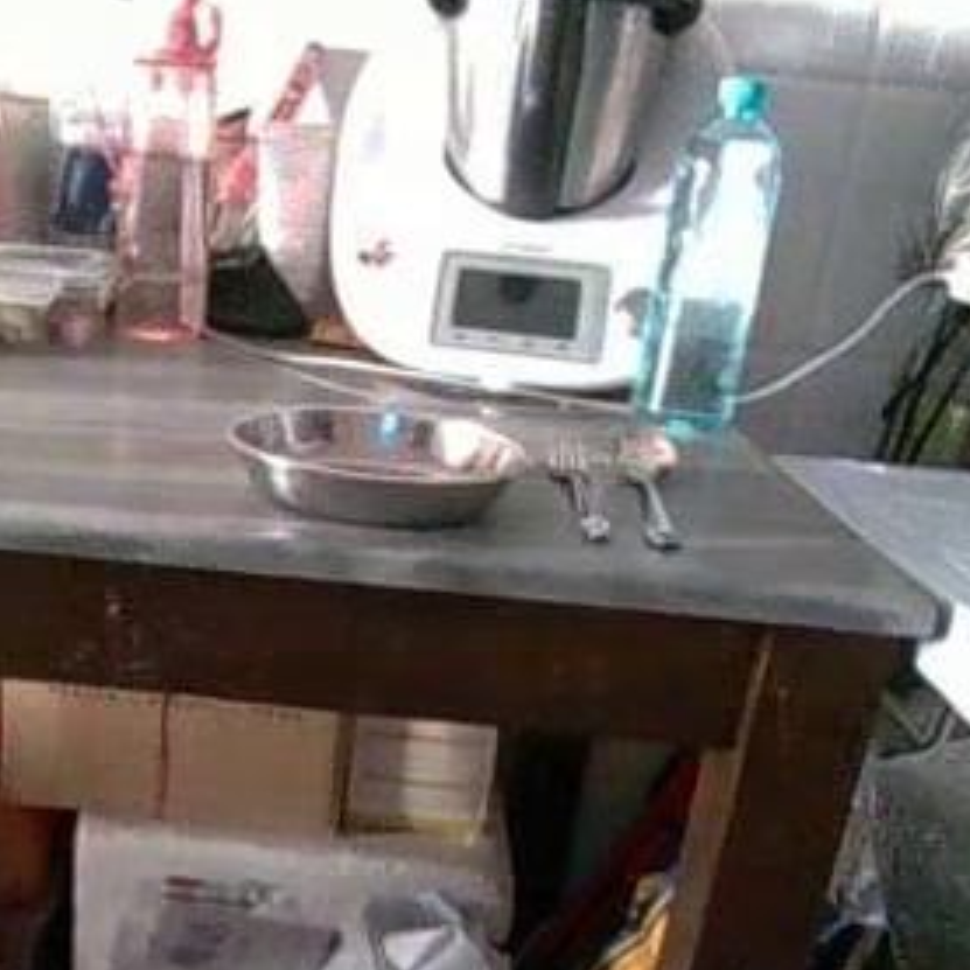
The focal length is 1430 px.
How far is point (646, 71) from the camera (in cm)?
103.3
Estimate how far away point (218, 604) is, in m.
0.685
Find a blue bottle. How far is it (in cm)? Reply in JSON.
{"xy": [730, 166], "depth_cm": 89.5}
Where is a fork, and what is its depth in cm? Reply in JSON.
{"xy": [572, 470], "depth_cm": 82.6}
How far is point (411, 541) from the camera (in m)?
0.692
